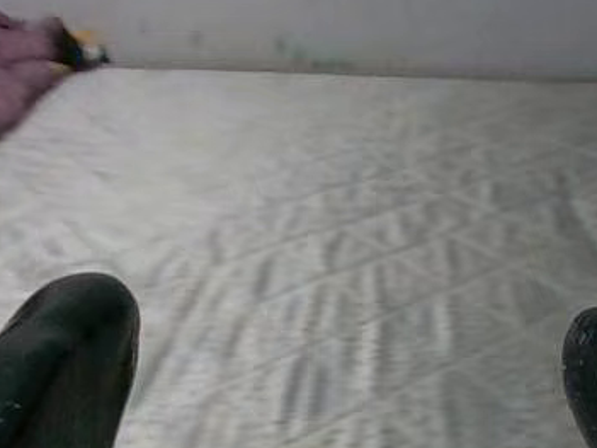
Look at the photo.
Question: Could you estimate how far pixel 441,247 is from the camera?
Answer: Its depth is about 81.6 centimetres.

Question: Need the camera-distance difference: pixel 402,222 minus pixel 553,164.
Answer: About -15.0 centimetres.

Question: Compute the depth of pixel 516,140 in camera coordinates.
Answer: Approximately 110.7 centimetres.

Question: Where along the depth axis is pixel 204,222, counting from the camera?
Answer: Approximately 88.4 centimetres.

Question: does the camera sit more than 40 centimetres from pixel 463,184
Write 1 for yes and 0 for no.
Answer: 1

